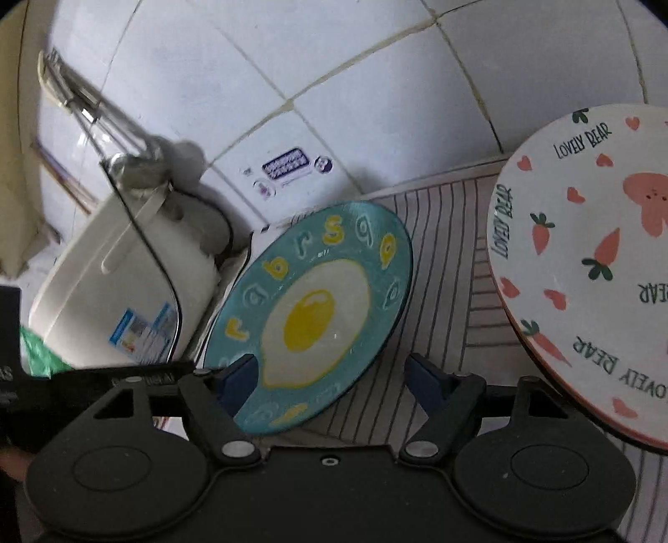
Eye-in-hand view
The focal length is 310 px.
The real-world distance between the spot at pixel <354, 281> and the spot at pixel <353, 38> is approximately 19 cm.
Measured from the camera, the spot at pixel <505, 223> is 13 cm away.
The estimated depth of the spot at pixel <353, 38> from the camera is 18 cm.
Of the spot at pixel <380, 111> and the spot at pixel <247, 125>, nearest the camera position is the spot at pixel <380, 111>.
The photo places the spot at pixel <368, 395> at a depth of 17 cm.
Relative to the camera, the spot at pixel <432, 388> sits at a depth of 10 cm.
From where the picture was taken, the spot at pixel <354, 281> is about 23 cm away.
